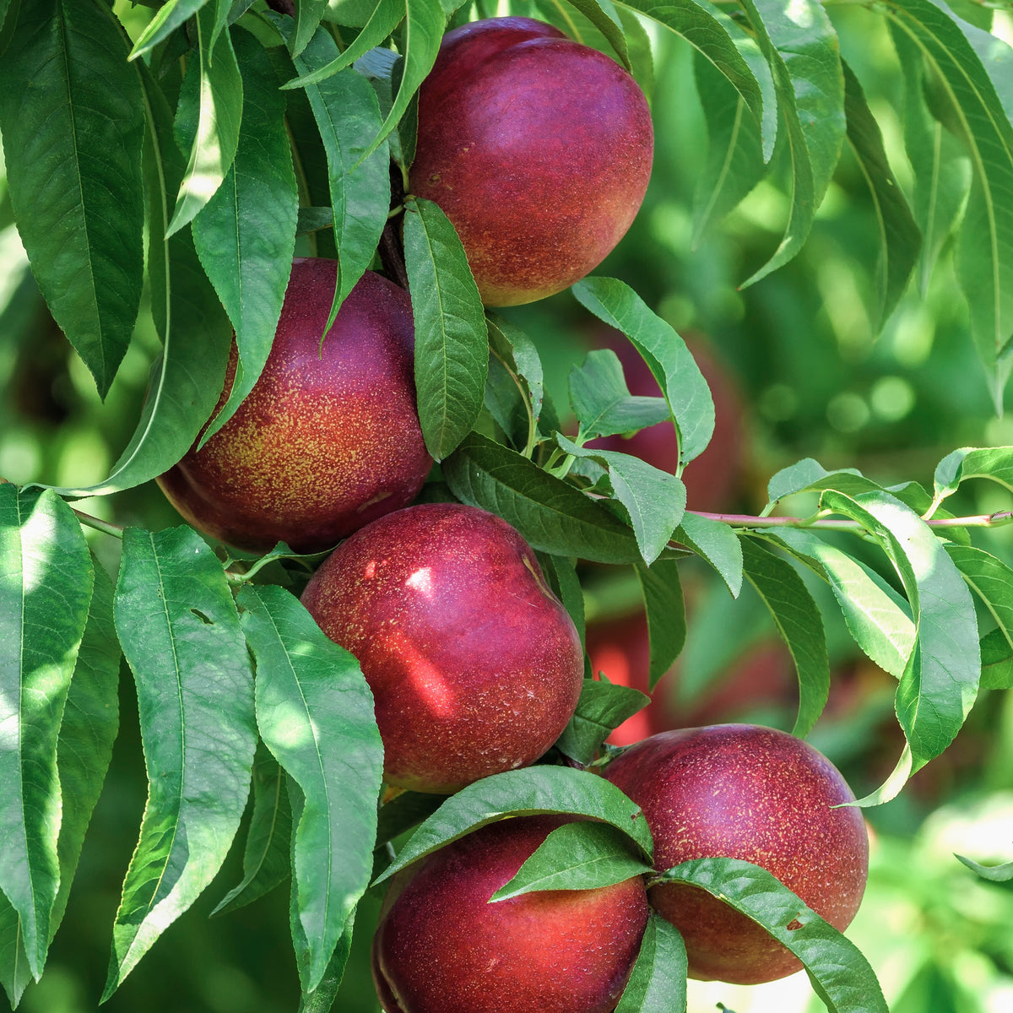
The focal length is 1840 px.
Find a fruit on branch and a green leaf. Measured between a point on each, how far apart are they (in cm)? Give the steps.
Fruit on branch: at (314, 425), depth ~ 45.9 cm
Green leaf: at (179, 729), depth ~ 38.9 cm
Offset across the image ~ 7.1 cm
Depth offset = 45.9 - 38.9 = 7.0 cm
Straight-line distance = sqrt(offset across the image**2 + depth offset**2) = sqrt(7.1**2 + 7.0**2) = 10.0 cm
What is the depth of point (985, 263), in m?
0.592
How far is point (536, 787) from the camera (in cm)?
43.7
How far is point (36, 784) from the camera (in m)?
0.378
